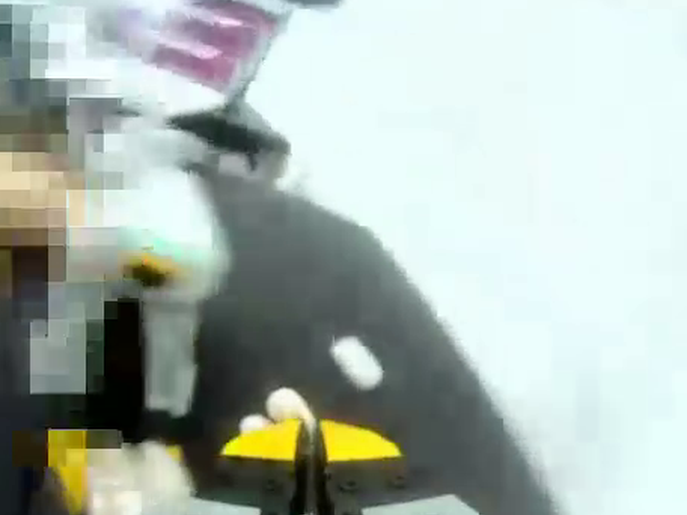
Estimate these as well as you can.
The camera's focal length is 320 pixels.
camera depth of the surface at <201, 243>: 129 mm
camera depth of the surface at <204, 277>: 134 mm
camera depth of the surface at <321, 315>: 395 mm
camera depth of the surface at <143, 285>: 125 mm
